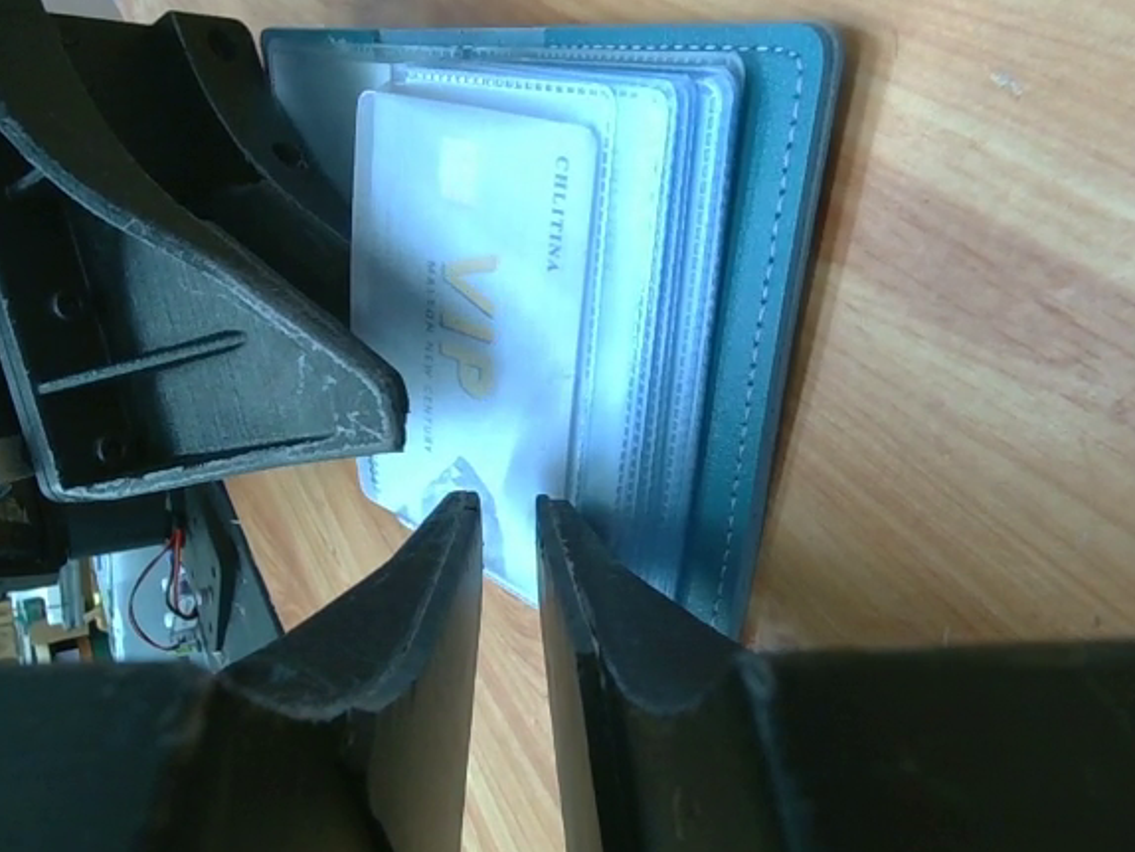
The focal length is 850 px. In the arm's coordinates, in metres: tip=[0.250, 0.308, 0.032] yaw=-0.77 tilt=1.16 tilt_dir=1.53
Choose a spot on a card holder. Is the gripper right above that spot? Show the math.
Card holder: pixel (760, 68)
Going straight down, the gripper lands at: (534, 509)
Gap right in the picture ≈ 0.046 m
Gap up in the picture ≈ 0.068 m
Picture right, in the arm's axes = (cos(yaw), sin(yaw)) = (cos(-0.77), sin(-0.77)) = (0.718, -0.696)
Picture up, in the arm's axes = (-sin(yaw), cos(yaw)) = (0.696, 0.718)
Move = gap right * picture right + gap up * picture up = 0.046 * (0.718, -0.696) + 0.068 * (0.696, 0.718) = (0.080, 0.017) m
Target = tip + move = (0.250, 0.308) + (0.080, 0.017) = (0.330, 0.325) m
Length of the move = sqrt(0.080^2 + 0.017^2) = 0.082 m
Lined up (within 0.02 m)? 0.082 >= 0.02, so no
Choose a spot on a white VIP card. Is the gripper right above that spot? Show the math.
White VIP card: pixel (475, 176)
Going straight down, the gripper lands at: (534, 509)
Gap right in the picture ≈ -0.004 m
Gap up in the picture ≈ 0.059 m
Picture right, in the arm's axes = (cos(yaw), sin(yaw)) = (cos(-0.77), sin(-0.77)) = (0.718, -0.696)
Picture up, in the arm's axes = (-sin(yaw), cos(yaw)) = (0.696, 0.718)
Move = gap right * picture right + gap up * picture up = -0.004 * (0.718, -0.696) + 0.059 * (0.696, 0.718) = (0.038, 0.045) m
Target = tip + move = (0.250, 0.308) + (0.038, 0.045) = (0.288, 0.353) m
Length of the move = sqrt(0.038^2 + 0.045^2) = 0.059 m
Lined up (within 0.02 m)? 0.059 >= 0.02, so no
